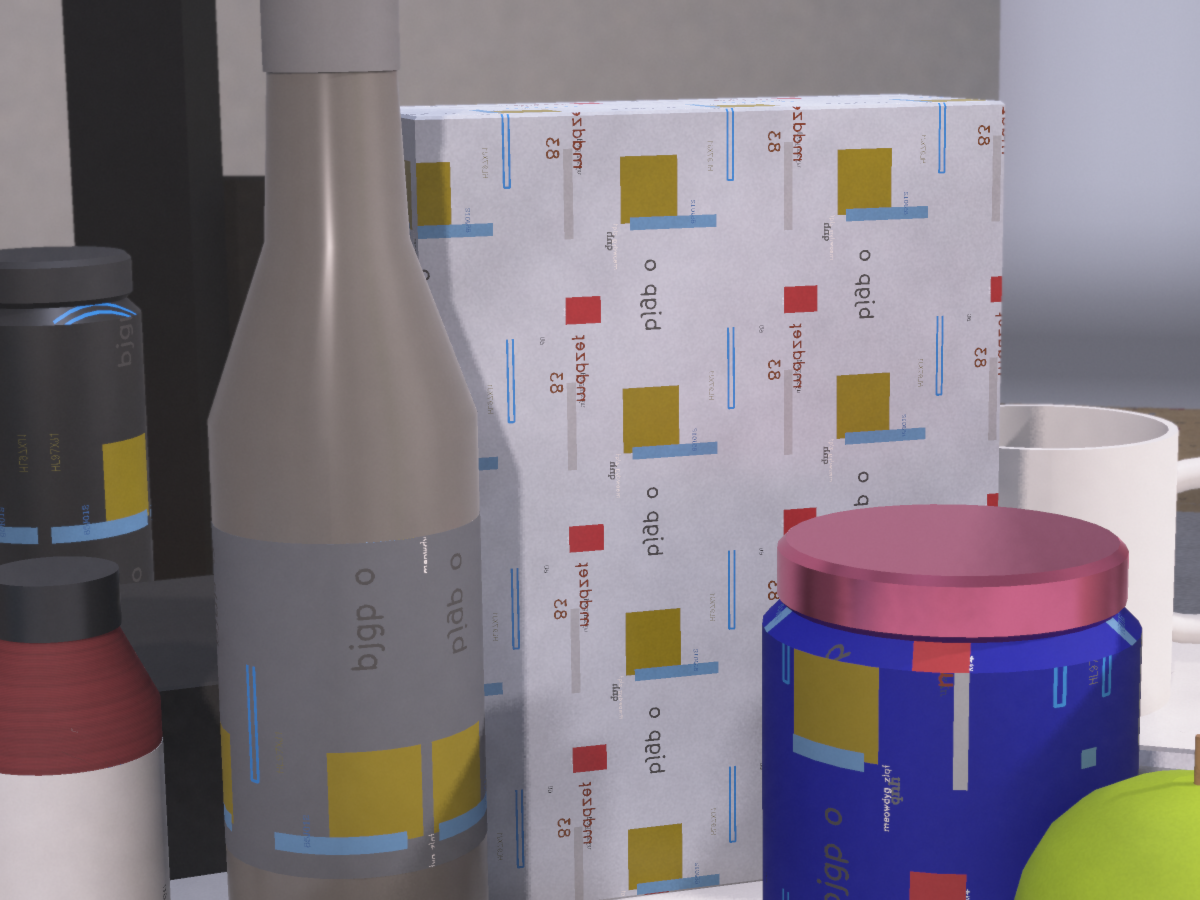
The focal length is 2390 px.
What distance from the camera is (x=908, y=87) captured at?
534.3 cm

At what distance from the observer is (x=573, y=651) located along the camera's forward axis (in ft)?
1.975

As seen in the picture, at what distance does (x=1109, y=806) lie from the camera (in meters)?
0.486

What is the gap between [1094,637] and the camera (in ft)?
1.720

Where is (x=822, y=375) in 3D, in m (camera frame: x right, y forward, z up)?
(0.057, 0.609, 0.019)

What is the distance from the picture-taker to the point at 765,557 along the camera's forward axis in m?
0.613

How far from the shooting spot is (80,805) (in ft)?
1.752

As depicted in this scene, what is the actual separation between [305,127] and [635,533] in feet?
0.484

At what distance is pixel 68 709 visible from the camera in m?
0.532

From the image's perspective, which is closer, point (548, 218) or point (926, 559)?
point (926, 559)

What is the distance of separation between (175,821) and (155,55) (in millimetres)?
2036

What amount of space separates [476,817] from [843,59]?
472.0cm

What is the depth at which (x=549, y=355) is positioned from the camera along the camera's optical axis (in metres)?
0.587

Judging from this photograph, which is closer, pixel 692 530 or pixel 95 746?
pixel 95 746

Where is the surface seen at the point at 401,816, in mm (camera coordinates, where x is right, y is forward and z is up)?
(-43, 523, -80)

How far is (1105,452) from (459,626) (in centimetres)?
29.2

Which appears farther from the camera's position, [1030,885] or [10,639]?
[10,639]
